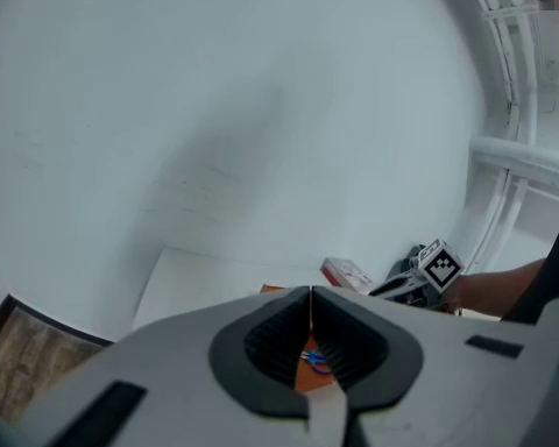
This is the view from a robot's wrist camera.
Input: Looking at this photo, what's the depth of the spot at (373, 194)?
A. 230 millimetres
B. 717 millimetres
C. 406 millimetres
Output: B. 717 millimetres
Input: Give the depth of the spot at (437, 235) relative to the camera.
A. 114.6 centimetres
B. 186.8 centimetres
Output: A. 114.6 centimetres
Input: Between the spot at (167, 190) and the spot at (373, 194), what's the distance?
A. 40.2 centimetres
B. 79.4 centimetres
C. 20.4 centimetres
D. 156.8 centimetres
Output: B. 79.4 centimetres
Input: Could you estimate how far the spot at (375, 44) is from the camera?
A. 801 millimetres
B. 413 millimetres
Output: B. 413 millimetres
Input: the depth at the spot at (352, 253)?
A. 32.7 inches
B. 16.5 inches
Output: A. 32.7 inches
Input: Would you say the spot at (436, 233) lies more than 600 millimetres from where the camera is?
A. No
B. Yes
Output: B. Yes
